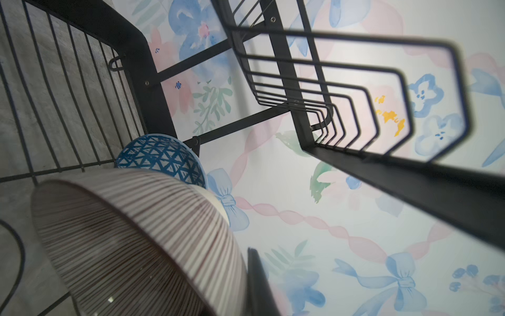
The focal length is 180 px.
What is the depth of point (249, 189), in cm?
37.2
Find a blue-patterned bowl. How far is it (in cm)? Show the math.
Pixel: (156, 152)
Endpoints: (125, 147), (201, 165)
Size in pixels = sqrt((201 - 125)**2 + (165 - 147)**2) = 78 px
Physical size ~ 9.0 cm
Distance from the camera = focal length * physical size / size in pixels = 180 * 9.0 / 78 = 20.8 cm
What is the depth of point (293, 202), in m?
0.367
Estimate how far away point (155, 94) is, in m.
0.255
